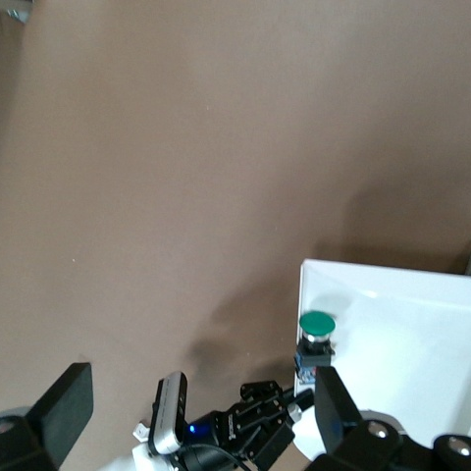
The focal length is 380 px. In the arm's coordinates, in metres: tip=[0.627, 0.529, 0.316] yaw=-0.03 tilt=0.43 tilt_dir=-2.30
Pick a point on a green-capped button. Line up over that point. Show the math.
Green-capped button: pixel (315, 323)
Going straight down, the gripper lands at: (297, 174)
Offset right in the picture ≈ 0.039 m
Offset up in the picture ≈ -0.131 m
Picture right, in the arm's axes = (cos(yaw), sin(yaw)) = (cos(-0.03), sin(-0.03)) = (1.000, -0.030)
Picture up, in the arm's axes = (-sin(yaw), cos(yaw)) = (0.030, 1.000)
Move = offset right × picture right + offset up × picture up = 0.039 × (1.000, -0.030) + (-0.131) × (0.030, 1.000) = (0.035, -0.132) m
Target = tip + move = (0.627, 0.529) + (0.035, -0.132) = (0.662, 0.397) m
Length of the move = √(0.035² + (-0.132)²) = 0.137 m
Lined up to begin with (within 0.02 m)? 0.137 ≥ 0.02, so no
